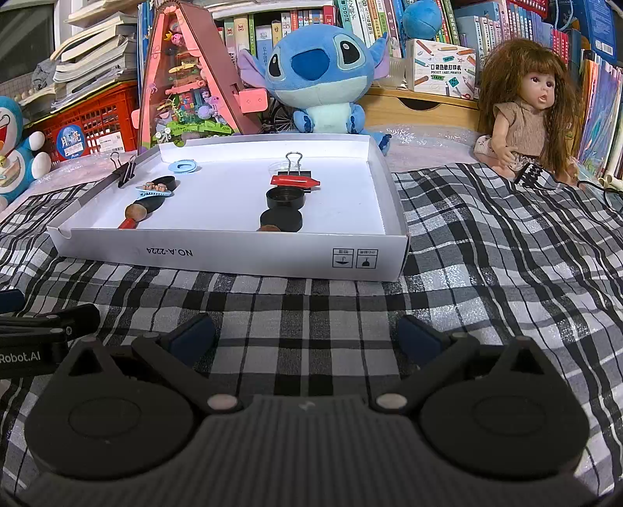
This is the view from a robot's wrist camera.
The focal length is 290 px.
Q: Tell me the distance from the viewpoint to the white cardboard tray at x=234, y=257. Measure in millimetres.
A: 178
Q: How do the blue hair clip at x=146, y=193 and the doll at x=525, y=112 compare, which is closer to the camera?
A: blue hair clip
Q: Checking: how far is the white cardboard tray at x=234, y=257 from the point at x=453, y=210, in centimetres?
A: 18.0
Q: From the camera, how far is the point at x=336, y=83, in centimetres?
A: 31.6
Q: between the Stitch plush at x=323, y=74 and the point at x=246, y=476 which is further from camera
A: Stitch plush at x=323, y=74
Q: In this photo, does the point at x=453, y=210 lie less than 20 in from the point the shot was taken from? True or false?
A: True
